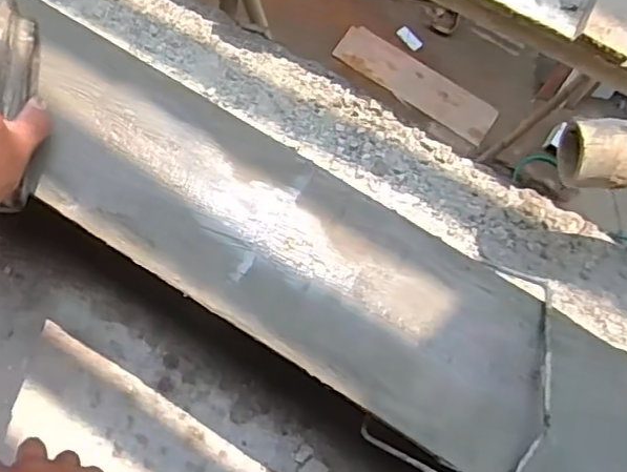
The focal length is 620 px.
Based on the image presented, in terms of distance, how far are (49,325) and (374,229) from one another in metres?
0.383

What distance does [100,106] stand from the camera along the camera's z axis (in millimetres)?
482

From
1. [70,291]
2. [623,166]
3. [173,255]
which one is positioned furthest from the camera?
[70,291]

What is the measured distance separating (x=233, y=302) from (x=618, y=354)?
0.931ft

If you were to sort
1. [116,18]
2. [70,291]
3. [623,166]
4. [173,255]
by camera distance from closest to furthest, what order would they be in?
1. [173,255]
2. [623,166]
3. [70,291]
4. [116,18]

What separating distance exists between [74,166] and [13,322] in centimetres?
26.9

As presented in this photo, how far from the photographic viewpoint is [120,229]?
468 millimetres

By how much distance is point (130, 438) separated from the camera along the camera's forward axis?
0.650m

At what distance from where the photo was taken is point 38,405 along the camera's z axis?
642 mm

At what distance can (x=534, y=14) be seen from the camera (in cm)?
63.8

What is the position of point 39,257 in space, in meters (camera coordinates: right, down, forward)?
(-0.305, 0.024, 0.651)

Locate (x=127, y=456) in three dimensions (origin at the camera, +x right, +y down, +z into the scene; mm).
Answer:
(-199, 235, 649)

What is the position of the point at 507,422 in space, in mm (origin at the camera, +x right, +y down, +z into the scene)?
(139, 135, 489)

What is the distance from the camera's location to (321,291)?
1.595 feet

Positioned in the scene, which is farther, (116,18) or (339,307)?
(116,18)

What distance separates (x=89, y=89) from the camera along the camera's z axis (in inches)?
19.00

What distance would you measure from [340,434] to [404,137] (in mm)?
351

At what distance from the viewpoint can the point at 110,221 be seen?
468mm

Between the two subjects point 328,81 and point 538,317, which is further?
point 328,81

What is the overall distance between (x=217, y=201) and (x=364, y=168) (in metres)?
0.296

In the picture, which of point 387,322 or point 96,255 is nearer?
point 387,322

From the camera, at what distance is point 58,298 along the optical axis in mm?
654

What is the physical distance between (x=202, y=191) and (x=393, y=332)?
0.184 m
